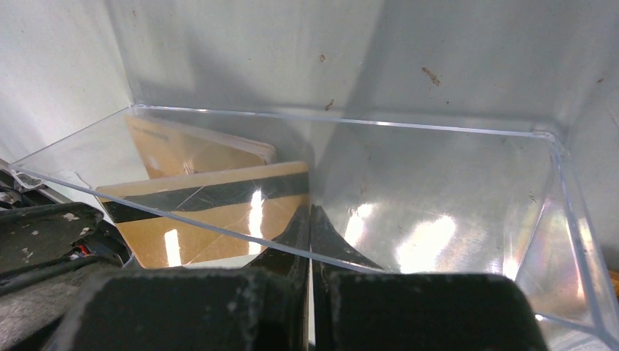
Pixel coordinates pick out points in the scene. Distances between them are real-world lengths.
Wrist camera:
The distance of the spot at 231,287 from the spot at 225,194 is about 10 cm.
The distance of the spot at 484,187 from the spot at 380,62 is about 6 cm.
The distance of the spot at 480,188 from the spot at 296,257 is about 7 cm.
